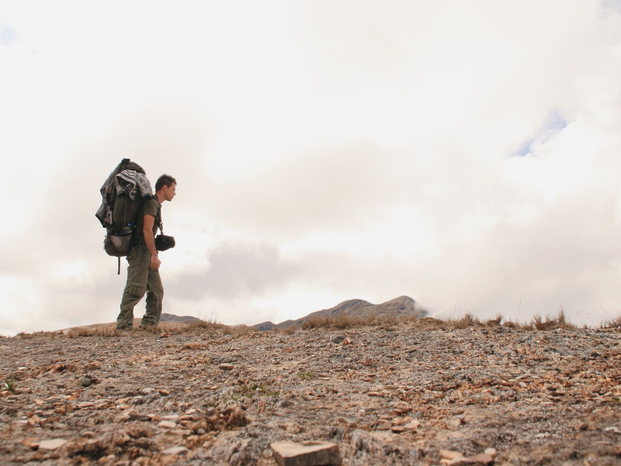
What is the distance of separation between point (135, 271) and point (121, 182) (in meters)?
1.44

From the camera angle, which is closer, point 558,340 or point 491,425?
point 491,425

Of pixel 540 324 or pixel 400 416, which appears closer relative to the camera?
pixel 400 416

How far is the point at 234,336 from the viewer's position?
6170 mm

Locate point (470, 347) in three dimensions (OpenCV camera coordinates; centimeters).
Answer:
(167, 120, 446)

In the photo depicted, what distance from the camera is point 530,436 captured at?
210 centimetres

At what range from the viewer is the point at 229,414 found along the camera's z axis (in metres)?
2.37

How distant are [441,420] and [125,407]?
187 centimetres

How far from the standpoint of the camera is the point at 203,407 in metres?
2.61

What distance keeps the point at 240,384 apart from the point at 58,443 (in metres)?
1.33

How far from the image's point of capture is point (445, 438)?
2.15 metres

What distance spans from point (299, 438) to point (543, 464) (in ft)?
3.56

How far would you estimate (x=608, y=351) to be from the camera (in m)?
3.98

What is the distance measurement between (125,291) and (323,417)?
5290mm

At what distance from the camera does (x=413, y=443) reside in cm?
211

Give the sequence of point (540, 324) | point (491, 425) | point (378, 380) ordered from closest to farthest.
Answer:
1. point (491, 425)
2. point (378, 380)
3. point (540, 324)

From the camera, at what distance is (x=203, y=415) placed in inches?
94.9

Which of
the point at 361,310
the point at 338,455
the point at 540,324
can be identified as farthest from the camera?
the point at 361,310

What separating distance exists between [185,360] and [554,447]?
325 centimetres

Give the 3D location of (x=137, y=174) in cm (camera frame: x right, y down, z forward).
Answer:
(-280, -94, 689)

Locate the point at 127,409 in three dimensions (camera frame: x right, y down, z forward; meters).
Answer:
(-1.10, 1.06, 2.54)

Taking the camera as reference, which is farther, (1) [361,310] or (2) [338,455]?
(1) [361,310]

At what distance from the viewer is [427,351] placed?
4.32 meters
